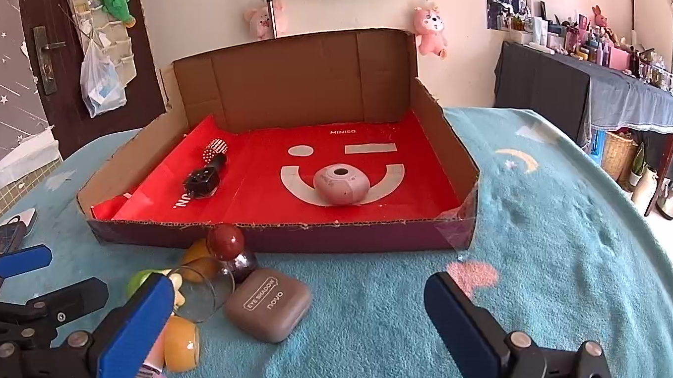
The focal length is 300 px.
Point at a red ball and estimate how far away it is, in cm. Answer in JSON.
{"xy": [223, 241], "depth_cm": 19.4}
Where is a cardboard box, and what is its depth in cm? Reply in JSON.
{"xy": [361, 75], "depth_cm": 38.8}
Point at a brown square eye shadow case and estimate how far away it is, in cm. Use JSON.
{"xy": [268, 305], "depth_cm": 18.0}
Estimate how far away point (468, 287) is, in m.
0.18
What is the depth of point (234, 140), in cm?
44.5
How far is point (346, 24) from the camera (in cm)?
124.6
